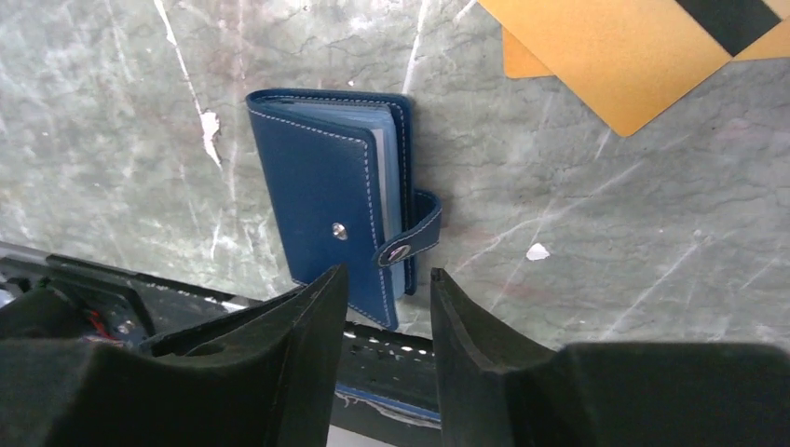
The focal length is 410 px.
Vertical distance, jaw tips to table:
5.0 cm
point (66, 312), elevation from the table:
2.6 cm
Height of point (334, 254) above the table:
2.8 cm
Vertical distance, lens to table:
15.3 cm
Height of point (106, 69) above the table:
0.0 cm
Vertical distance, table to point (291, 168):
2.3 cm
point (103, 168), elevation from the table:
0.0 cm
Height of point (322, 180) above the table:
2.7 cm
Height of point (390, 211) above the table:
2.7 cm
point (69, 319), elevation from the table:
2.8 cm
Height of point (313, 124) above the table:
2.5 cm
